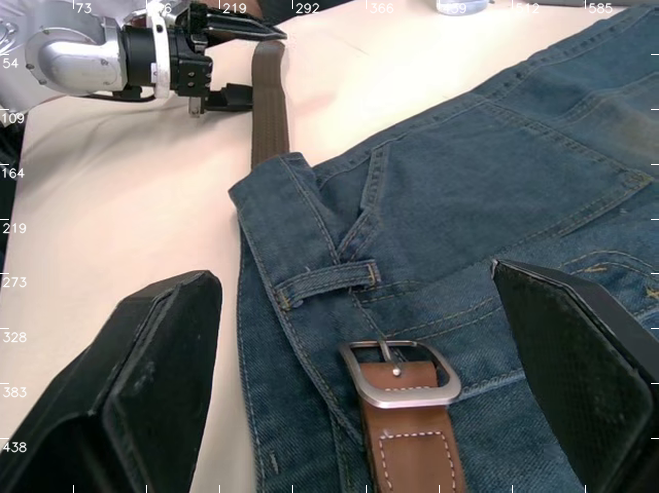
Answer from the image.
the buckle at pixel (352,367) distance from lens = 15.9 cm
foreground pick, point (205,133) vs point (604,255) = point (604,255)
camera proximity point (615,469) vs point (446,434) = point (615,469)
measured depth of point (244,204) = 25.3 cm
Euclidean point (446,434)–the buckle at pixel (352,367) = 4.2 cm
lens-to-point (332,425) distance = 15.8 cm
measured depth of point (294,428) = 16.1 cm
